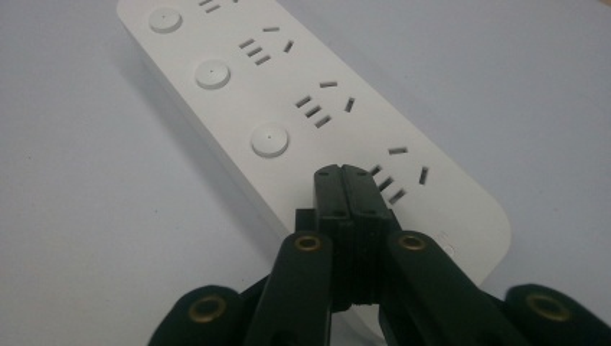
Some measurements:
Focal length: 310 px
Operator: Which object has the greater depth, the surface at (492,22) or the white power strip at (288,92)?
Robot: That's the surface at (492,22).
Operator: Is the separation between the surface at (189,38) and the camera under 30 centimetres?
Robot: yep
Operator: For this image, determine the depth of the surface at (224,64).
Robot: The depth is 13.6 centimetres.
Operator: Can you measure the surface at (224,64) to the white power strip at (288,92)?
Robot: Straight line: 3.2 centimetres.
